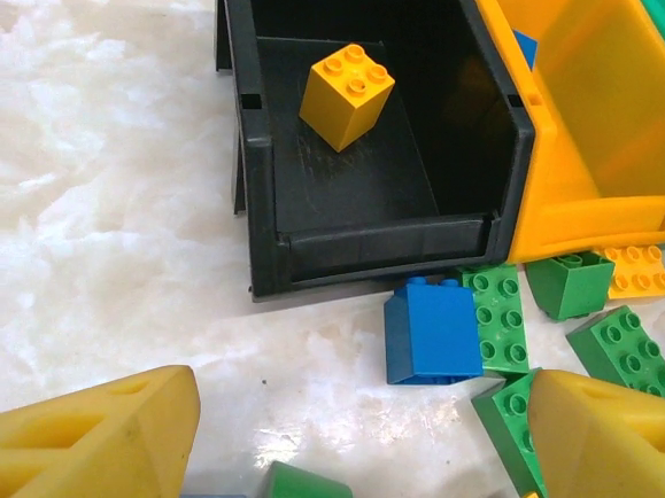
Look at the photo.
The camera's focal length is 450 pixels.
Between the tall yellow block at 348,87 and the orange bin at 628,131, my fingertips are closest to the tall yellow block.
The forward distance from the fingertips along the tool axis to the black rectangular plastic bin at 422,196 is 0.166 m.
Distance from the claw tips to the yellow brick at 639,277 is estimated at 0.215 m.
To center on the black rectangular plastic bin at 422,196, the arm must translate right.
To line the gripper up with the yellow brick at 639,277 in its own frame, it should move 0.151 m to the right and 0.061 m down.
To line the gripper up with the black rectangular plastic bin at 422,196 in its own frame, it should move 0.033 m to the right and 0.024 m down.
